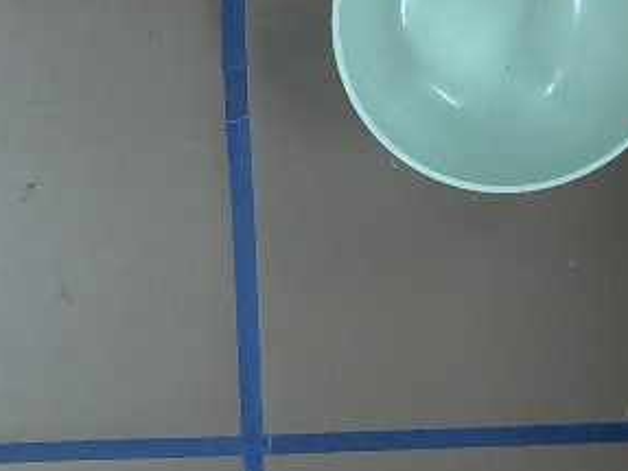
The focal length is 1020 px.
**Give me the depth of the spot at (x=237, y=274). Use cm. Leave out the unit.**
46.1

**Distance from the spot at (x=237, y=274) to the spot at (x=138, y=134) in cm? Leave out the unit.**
7.8

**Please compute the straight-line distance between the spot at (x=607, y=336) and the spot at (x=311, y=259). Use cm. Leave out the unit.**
14.0

